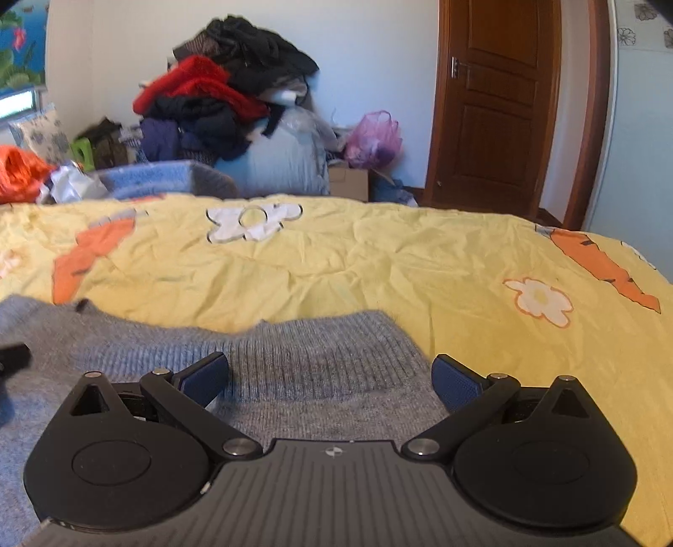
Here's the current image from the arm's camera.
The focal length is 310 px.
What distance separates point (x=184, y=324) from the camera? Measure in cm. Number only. 19.4
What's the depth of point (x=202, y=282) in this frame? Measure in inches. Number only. 8.9
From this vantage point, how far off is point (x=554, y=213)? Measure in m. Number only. 1.837
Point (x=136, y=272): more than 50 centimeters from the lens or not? no
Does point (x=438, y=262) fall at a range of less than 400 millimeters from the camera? yes
